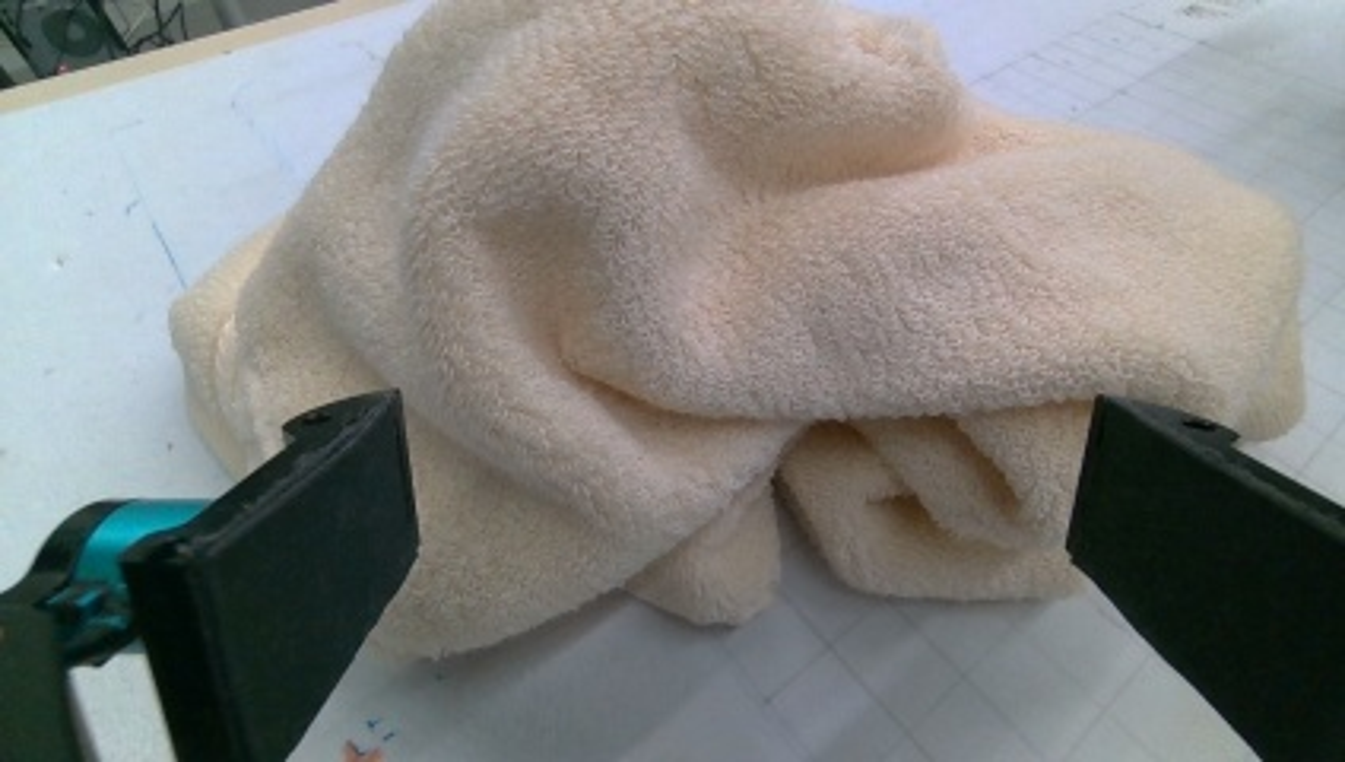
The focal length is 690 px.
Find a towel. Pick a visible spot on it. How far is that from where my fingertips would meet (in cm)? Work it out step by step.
Where the fingertips would meet: pixel (731, 426), depth ≈ 11.4 cm
Towel: pixel (747, 303), depth ≈ 12.8 cm
Forward = object depth - fingertip depth = 12.8 - 11.4 = 1.4 cm
Right of the fingertips ≈ 0.4 cm
Down from the fingertips ≈ -2.2 cm
Total distance = √(forward² + right² + down²) = √(1.4² + 0.4² + (-2.2)²) = 2.6 cm
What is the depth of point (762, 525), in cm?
16.9
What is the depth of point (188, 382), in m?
0.195
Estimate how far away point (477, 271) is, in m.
0.115
